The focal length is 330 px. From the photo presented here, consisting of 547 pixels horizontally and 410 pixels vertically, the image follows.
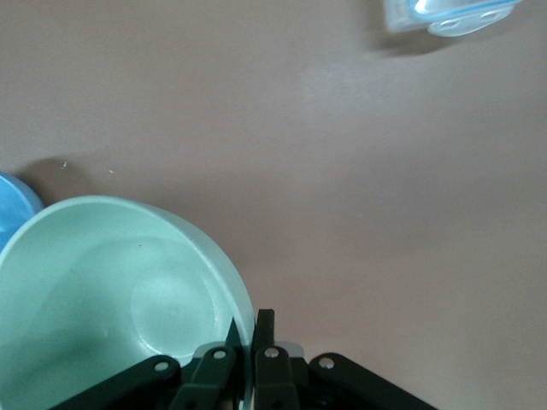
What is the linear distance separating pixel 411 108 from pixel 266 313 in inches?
13.72

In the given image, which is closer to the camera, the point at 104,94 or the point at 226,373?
the point at 226,373

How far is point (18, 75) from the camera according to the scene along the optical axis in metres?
0.40

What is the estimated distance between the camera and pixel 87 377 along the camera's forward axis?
174 mm

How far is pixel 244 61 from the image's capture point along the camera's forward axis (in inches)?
15.43

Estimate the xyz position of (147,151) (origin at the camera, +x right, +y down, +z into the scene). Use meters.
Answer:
(-0.163, -0.069, 0.418)

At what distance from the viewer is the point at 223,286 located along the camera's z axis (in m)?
0.13

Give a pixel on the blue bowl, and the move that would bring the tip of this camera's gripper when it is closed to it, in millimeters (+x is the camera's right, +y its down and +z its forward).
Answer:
[15,209], offset (-289, -56, 214)

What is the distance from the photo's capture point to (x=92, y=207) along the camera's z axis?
14.1 cm

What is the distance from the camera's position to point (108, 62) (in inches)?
15.46

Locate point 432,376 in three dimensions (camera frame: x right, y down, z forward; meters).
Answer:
(0.230, 0.249, 0.480)

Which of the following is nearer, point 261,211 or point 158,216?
point 158,216

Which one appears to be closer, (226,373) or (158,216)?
(226,373)

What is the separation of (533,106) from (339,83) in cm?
24.4

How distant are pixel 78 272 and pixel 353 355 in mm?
405

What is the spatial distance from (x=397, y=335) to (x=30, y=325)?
0.44 m

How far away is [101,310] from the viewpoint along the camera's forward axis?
0.19 m

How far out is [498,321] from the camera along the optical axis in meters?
0.46

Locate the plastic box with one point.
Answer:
(449, 13)
